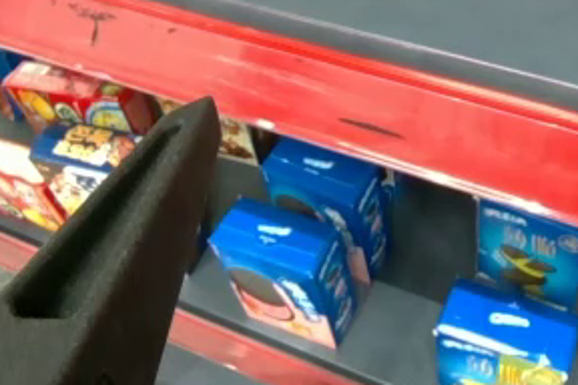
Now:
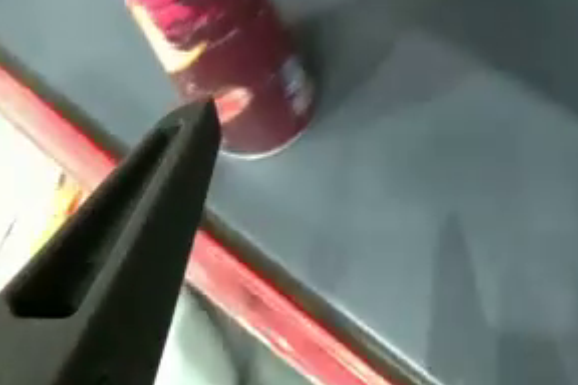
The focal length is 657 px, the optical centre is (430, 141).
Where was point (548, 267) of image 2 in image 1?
out of view
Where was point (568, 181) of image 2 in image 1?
out of view
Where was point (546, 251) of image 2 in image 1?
out of view
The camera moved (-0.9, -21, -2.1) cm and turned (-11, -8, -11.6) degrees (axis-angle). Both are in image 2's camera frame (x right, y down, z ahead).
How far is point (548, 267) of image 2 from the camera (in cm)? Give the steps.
Same point in image 1: out of view, so can't triangulate
Estimated depth ≈ 29.7 cm
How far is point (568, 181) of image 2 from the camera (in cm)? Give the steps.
Same point in image 1: out of view, so can't triangulate
Estimated depth ≈ 31.8 cm
